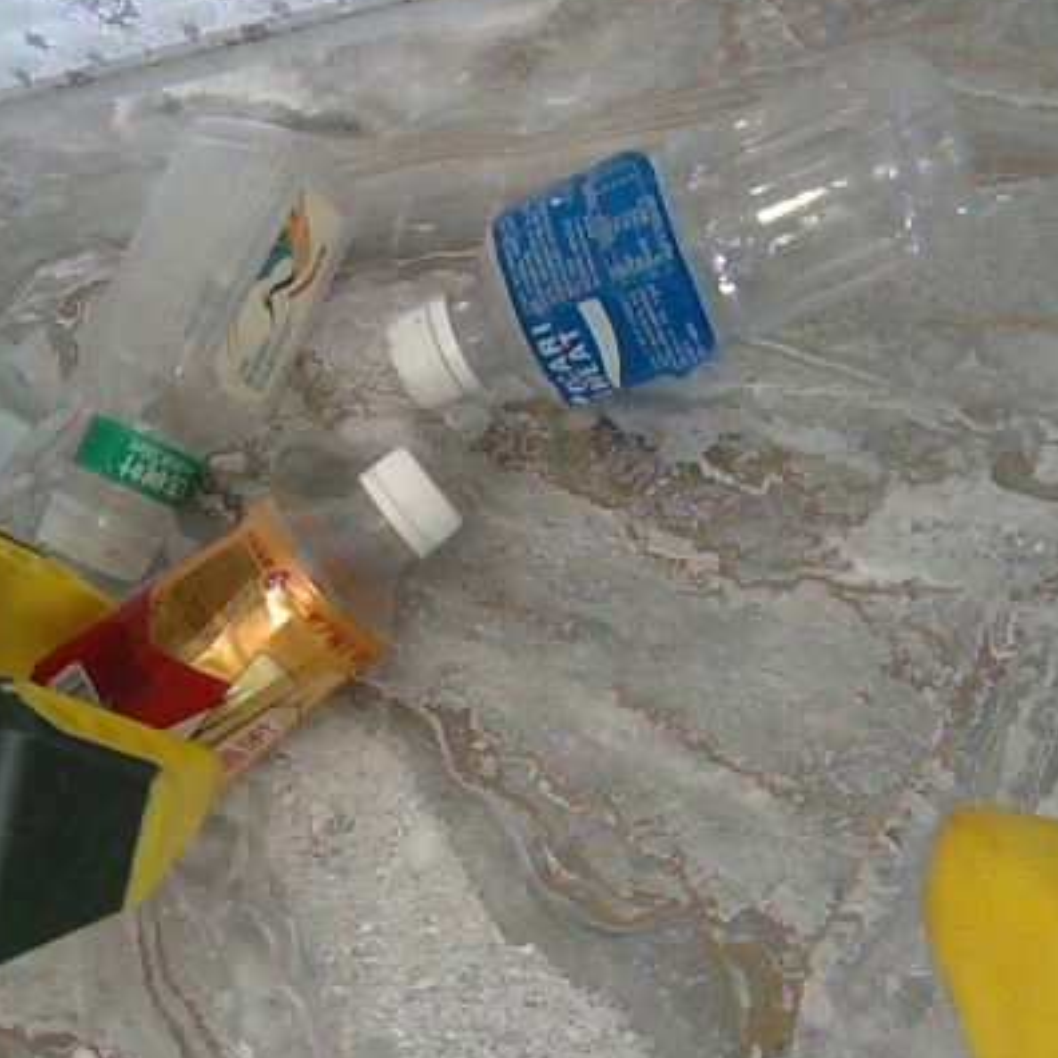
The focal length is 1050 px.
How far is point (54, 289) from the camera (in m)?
0.473
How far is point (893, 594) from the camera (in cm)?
26.9
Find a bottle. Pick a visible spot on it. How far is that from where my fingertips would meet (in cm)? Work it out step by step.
Where the fingertips would meet: at (413, 869), depth ≈ 9.3 cm
Bottle: at (834, 191), depth ≈ 26.5 cm
Ahead = object depth - fingertip depth = 26.5 - 9.3 = 17.2 cm
Right of the fingertips ≈ 11.0 cm
Down from the fingertips ≈ -10.8 cm
Straight-line distance = sqrt(ahead^2 + right^2 + down^2) = sqrt(17.2^2 + 11.0^2 + (-10.8)^2) = 23.1 cm
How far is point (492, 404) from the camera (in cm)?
34.7
